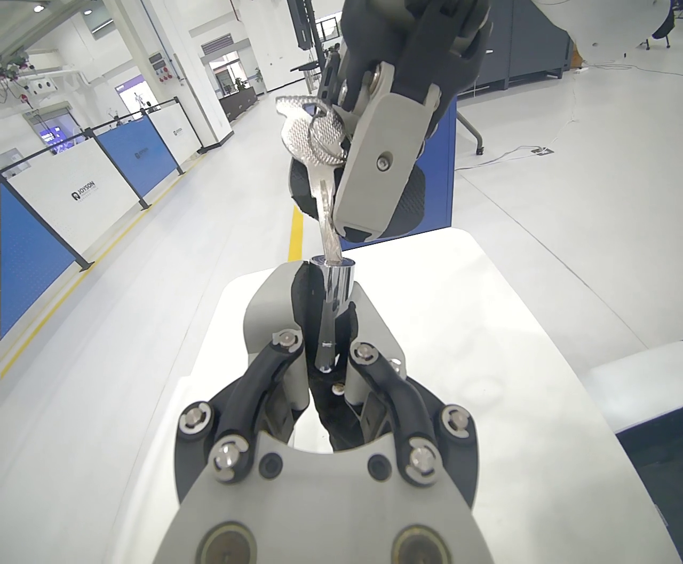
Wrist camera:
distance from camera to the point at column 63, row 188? ~2.55 m
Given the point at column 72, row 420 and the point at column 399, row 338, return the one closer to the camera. the point at column 399, row 338
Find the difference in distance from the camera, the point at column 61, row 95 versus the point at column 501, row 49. ~1.01 m
